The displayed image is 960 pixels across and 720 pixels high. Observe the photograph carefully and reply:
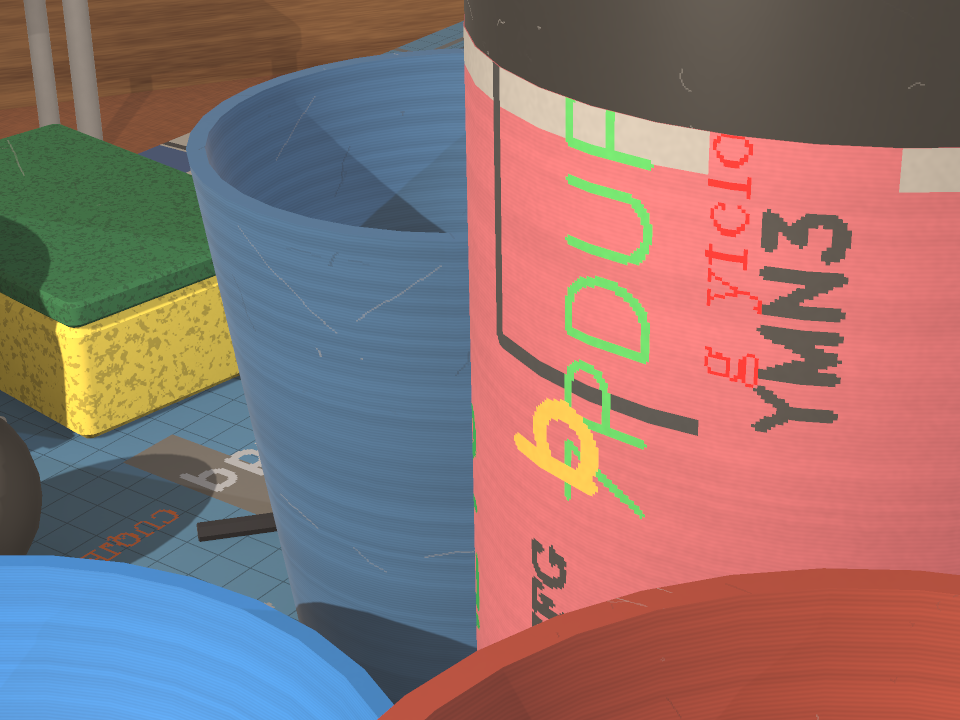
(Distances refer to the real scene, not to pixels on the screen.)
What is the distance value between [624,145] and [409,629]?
6.43 inches

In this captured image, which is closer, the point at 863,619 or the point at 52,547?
the point at 863,619

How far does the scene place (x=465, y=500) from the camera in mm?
287

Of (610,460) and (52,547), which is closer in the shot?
(610,460)

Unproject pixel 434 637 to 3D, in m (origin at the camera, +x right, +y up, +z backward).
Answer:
(-0.007, -0.045, -0.304)

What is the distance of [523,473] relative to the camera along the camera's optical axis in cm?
18.0

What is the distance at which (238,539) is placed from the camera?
0.38 m

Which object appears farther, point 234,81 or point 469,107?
point 234,81

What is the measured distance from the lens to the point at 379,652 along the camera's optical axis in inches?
12.22

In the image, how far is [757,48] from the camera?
0.476 ft

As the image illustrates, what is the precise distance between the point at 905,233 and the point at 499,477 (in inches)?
2.11

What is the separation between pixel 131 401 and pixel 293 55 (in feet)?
9.00

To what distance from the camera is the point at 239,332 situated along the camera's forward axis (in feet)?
0.97

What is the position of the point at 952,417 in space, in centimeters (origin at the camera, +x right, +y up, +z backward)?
(3.9, -0.5, -15.6)

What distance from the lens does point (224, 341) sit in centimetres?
43.6

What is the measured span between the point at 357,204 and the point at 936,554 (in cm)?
19.5

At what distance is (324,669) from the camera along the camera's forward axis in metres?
0.26

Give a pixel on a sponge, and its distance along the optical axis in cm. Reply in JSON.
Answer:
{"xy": [103, 283], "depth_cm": 41.1}
